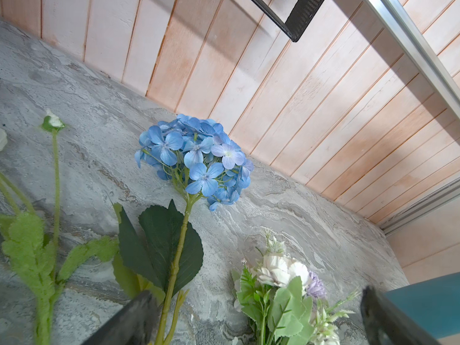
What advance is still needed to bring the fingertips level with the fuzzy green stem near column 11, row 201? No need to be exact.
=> About 5 inches along the axis.
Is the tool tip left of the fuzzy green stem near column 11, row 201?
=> no
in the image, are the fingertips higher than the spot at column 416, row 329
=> Yes.
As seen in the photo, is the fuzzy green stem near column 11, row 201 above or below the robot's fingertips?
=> In the photo, the fuzzy green stem near column 11, row 201 is above the robot's fingertips.
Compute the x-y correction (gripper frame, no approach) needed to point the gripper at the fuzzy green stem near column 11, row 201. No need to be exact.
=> It's 10 inches to the left and 1 inch down.
